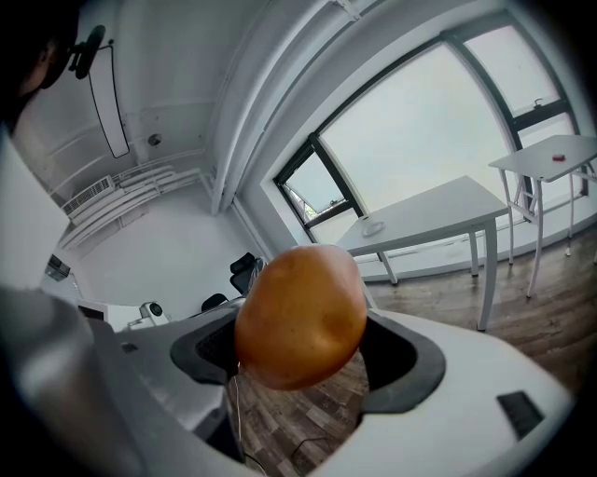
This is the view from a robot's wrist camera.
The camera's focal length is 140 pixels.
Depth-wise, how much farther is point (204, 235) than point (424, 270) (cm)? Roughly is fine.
116
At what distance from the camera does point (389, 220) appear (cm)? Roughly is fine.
75
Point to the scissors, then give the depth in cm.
Not found
